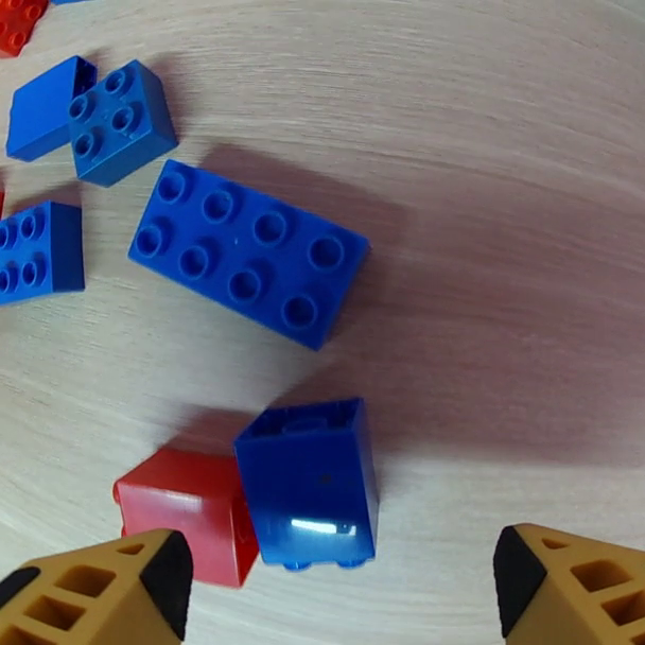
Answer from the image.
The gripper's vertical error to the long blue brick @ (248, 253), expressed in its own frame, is 2 in up.
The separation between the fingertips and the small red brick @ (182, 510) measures 2 in.
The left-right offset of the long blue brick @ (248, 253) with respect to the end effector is 1 in to the left.
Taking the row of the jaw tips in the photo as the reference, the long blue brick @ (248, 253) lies above it.
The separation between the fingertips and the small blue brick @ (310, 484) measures 1 in.
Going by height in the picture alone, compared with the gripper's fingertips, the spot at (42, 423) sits higher.
